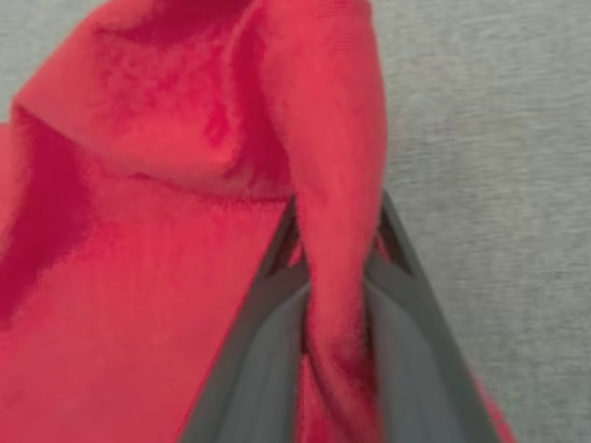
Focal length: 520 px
As far as I can tell, point (x=563, y=344) is 14.0 centimeters from the camera.
The distance from the camera to point (x=574, y=52) is 15.5 centimeters.
In this image, the depth of point (x=506, y=259) is roughly 14.9 centimeters.
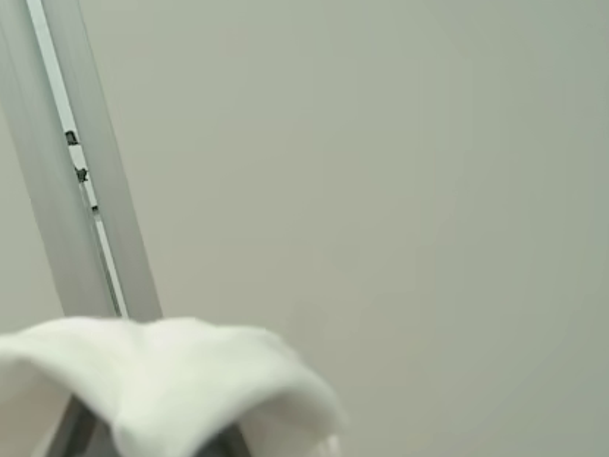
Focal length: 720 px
As far as I can tell, point (x=188, y=181) is 50.4 centimeters from the camera.
The distance from the camera to point (x=99, y=84) is 50.1 centimeters.
In this image, the depth of point (x=379, y=263) is roughly 50.4 centimeters.
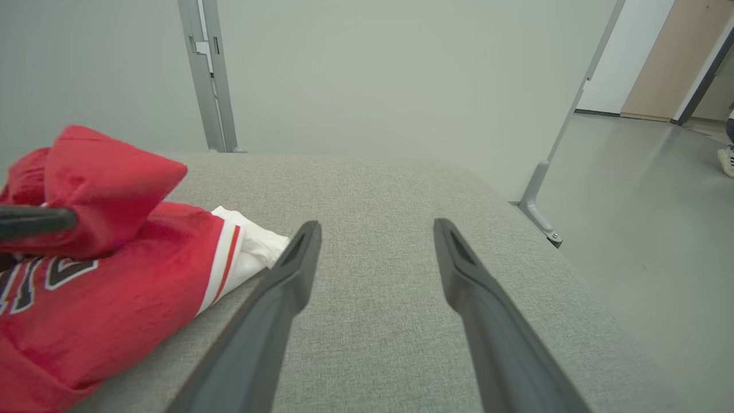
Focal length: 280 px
As far as I can tell, point (x=256, y=232) is 23.2 centimeters from the camera.
The distance from the camera to point (x=576, y=308) is 25.6 centimeters.
In this image, the depth of point (x=256, y=132) is roughly 75.5 centimeters.
